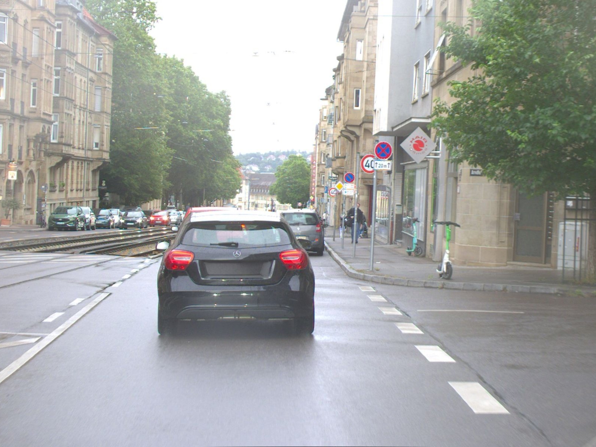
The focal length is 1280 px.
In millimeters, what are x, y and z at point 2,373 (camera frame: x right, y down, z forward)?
(-2548, 1282, 11019)

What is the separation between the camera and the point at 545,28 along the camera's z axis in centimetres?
2314

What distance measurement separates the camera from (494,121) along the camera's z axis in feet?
77.0

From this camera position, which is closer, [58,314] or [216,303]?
[216,303]

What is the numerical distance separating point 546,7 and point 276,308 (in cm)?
1124

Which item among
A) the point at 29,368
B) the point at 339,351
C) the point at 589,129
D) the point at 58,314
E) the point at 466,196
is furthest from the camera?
the point at 466,196

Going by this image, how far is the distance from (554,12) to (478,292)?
5.18 metres

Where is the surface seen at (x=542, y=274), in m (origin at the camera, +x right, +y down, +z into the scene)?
(5.23, 1.08, 27.28)

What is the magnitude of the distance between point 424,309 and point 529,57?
613 centimetres

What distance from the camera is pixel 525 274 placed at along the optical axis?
27316mm

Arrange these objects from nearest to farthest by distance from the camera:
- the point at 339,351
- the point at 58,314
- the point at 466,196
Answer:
the point at 339,351
the point at 58,314
the point at 466,196

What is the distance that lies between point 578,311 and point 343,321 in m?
3.95

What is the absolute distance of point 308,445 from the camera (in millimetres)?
7921

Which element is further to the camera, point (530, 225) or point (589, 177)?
point (530, 225)

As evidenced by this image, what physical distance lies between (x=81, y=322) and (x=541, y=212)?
17613 mm

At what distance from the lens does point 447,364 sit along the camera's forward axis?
11.7 metres

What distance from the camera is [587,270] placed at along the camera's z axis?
79.4ft

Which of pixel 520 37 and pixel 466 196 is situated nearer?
pixel 520 37

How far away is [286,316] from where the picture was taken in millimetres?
13581

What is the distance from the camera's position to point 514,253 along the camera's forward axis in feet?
103

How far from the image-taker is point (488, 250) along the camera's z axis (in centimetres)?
3181

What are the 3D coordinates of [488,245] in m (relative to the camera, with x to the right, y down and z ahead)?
(4.75, 0.55, 31.83)

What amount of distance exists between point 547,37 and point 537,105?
125cm
